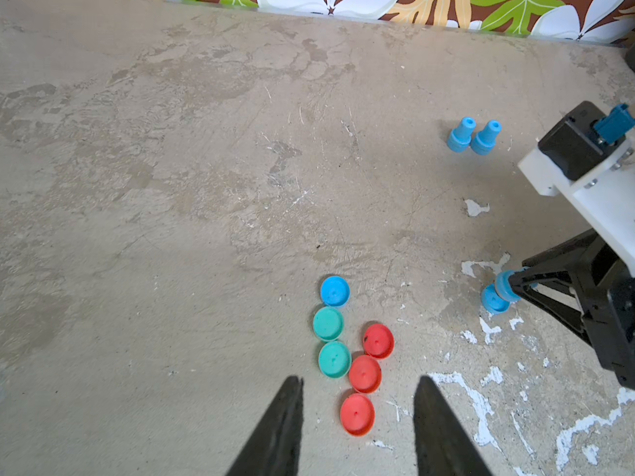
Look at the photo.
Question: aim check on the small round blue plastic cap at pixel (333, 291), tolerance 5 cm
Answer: no

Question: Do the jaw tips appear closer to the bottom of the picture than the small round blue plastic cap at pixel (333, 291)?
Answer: yes

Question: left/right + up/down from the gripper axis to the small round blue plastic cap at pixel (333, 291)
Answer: left: 2.4 cm, down: 10.6 cm

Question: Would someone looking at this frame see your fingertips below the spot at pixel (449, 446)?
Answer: no

